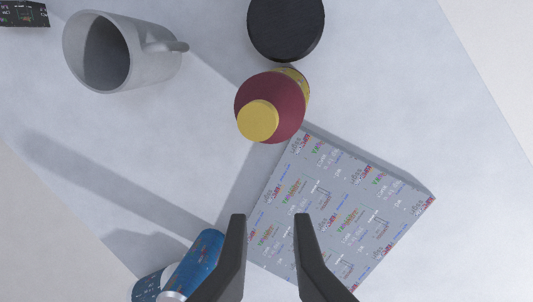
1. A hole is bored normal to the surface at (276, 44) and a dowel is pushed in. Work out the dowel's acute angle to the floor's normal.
0°
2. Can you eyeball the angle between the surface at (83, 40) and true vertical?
0°
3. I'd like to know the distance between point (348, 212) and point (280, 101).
8.5in
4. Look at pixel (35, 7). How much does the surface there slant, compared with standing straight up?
0°
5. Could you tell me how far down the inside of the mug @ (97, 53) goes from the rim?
3.9in
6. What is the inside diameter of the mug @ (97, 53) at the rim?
2.9in
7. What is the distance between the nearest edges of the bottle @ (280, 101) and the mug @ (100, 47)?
3.4in
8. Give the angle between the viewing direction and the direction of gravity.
23°
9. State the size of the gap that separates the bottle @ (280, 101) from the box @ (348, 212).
0.4in
